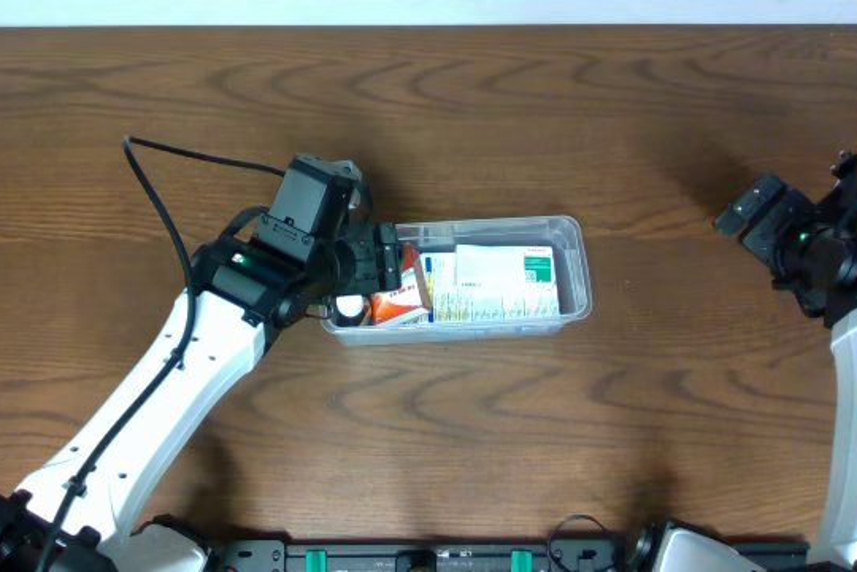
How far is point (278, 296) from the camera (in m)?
0.517
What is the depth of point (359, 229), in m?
0.679
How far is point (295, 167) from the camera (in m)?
0.558
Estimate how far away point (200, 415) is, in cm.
49.9
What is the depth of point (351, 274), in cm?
67.7
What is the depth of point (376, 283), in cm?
67.8
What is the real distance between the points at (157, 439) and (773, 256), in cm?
55.2
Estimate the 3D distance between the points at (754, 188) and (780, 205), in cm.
2.9
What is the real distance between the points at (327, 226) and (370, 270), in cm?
10.3
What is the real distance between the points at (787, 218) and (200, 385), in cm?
53.0
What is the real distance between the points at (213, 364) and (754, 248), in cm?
49.3
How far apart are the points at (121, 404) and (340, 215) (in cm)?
23.2
